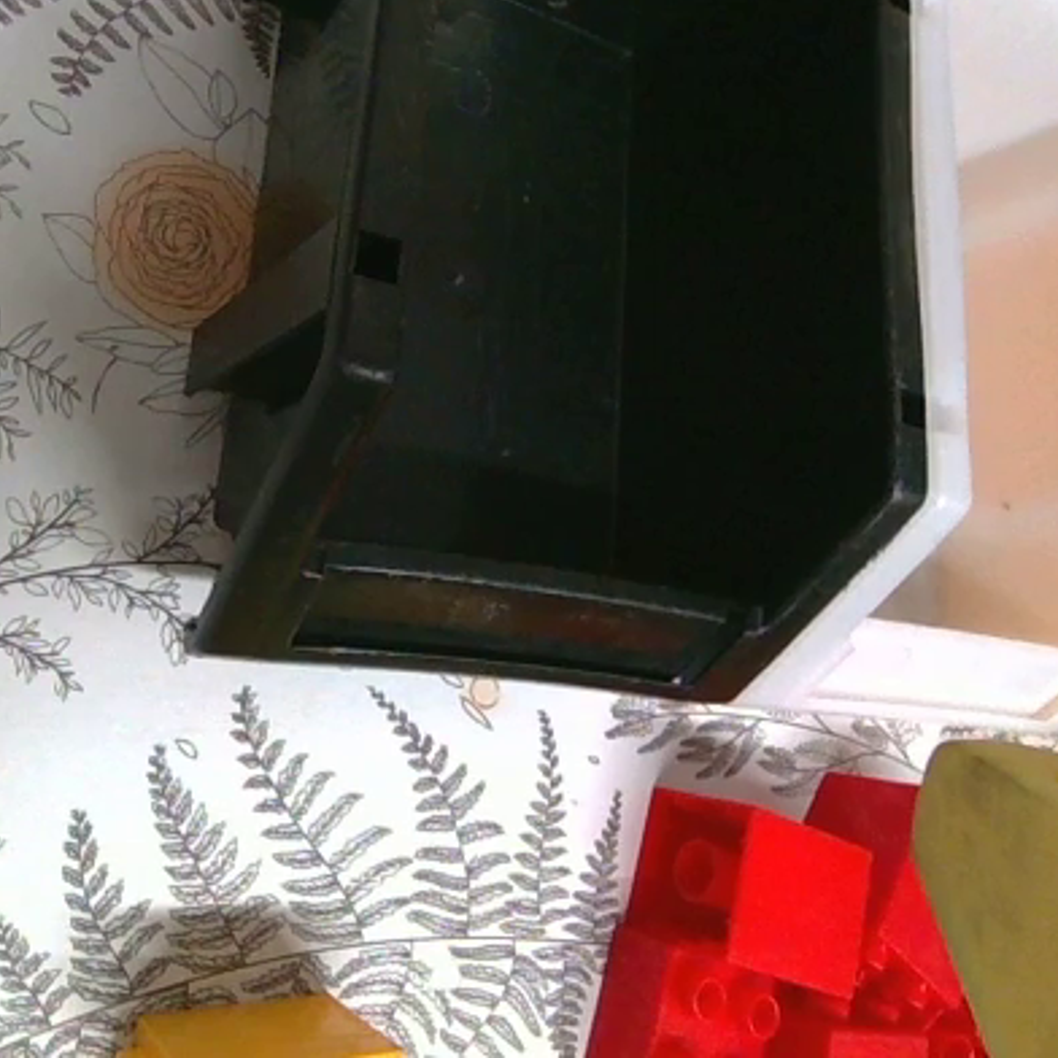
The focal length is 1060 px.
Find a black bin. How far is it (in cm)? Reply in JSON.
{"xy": [565, 354], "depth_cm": 25.5}
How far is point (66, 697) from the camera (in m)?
0.192
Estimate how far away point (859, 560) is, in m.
0.199
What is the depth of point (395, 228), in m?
0.149
